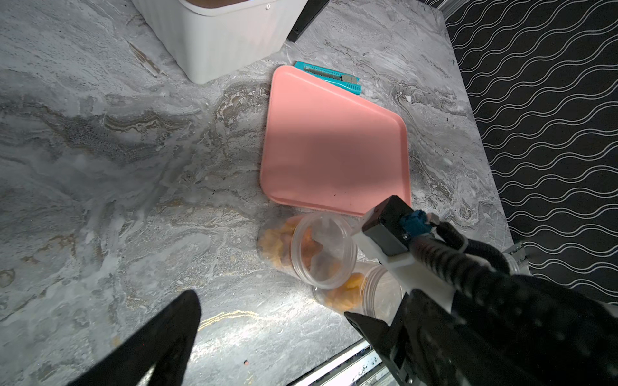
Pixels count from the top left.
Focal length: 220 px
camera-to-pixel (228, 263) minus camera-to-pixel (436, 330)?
Pixel (228, 263) sits 7.6 inches further back.

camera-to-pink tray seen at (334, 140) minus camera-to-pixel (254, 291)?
The pink tray seen at (334, 140) sits 4.2 inches further back.

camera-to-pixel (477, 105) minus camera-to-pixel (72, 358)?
Pixel (477, 105) sits 19.3 inches further back.

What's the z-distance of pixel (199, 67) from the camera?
Estimated at 10.2 inches.

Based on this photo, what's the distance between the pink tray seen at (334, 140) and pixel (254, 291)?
I'd say 10.1 inches.

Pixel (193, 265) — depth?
10.0 inches.

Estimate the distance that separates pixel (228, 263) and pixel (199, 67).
Roughly 8.9 inches in a straight line.

